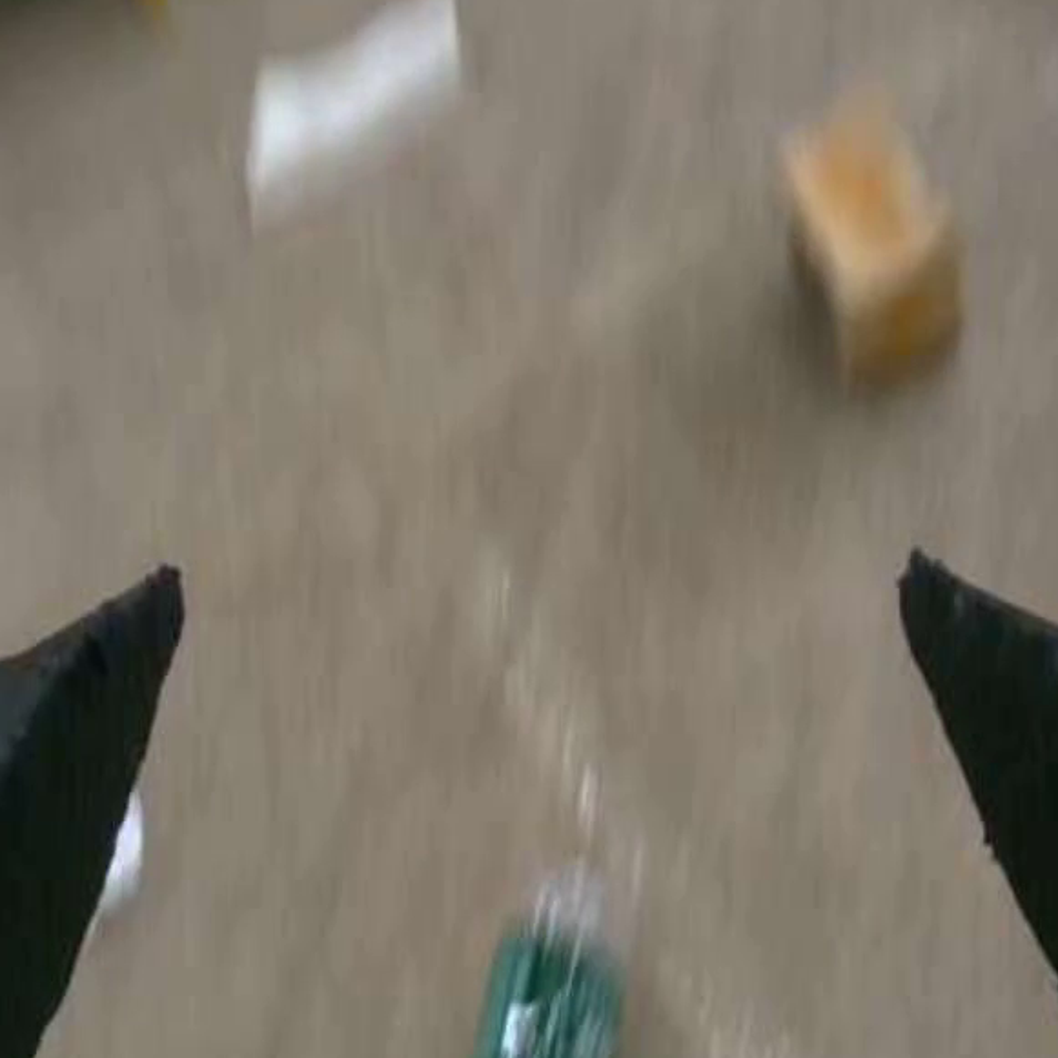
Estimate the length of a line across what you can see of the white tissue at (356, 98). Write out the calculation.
Real span ≈ 23.3 cm
Edges: (246, 155), (462, 44)
Span in the image = √((462 - 246)² + (155 - 44)²) = 243 px
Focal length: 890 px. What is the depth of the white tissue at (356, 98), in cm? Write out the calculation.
Distance = focal length · real span / span in the image = 890 · 23.3 / 243 = 85.3 cm
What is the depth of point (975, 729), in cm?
10.8
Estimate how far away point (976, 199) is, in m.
0.633
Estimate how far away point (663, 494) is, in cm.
56.7
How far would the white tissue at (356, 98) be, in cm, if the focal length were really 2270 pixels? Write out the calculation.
Distance = focal length · real span / span in the image = 2270 · 23.3 / 243 = 217.7 cm
